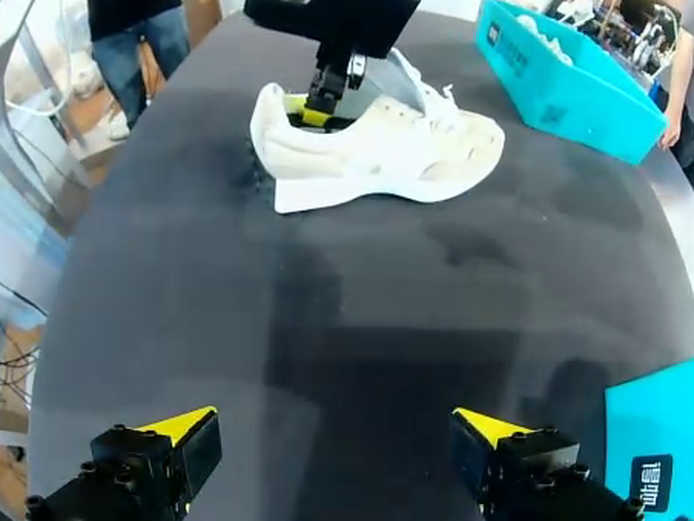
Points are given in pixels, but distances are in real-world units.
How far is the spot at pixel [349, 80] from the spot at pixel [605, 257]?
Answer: ~15.0in
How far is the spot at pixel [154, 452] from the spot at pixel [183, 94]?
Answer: ~22.6in
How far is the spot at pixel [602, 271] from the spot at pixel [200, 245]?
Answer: ~18.9in
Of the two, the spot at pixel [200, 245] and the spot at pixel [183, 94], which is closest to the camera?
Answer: the spot at pixel [200, 245]
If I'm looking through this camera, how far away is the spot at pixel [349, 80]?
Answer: ~8.1in
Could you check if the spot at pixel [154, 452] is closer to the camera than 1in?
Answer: nope
